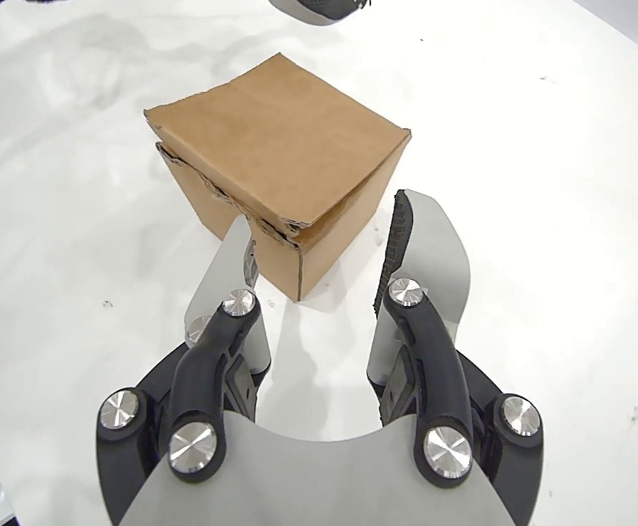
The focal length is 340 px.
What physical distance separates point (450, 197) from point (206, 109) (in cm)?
16.4

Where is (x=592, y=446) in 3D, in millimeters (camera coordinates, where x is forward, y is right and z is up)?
(182, 147, -101)

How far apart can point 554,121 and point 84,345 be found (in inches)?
14.05

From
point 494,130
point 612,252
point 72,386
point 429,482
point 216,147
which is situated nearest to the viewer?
point 429,482

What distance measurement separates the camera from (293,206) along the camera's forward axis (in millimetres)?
120

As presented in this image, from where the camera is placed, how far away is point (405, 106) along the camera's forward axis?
9.75 inches

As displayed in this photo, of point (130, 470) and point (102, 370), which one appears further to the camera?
point (102, 370)

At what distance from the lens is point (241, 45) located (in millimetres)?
263

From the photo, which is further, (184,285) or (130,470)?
(184,285)

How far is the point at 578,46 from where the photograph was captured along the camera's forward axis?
0.905ft

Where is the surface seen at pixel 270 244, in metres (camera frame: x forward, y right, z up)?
(0.147, -0.022, 0.008)

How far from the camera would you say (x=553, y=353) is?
196 mm

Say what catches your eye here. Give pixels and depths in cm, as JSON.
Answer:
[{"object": "carton", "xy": [277, 132], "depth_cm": 12.8}]

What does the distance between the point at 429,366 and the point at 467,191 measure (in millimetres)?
188

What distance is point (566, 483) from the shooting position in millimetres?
177

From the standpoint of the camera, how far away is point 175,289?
0.20 m

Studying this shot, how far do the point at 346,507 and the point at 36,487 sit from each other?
0.647 feet

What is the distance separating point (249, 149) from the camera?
0.405 feet
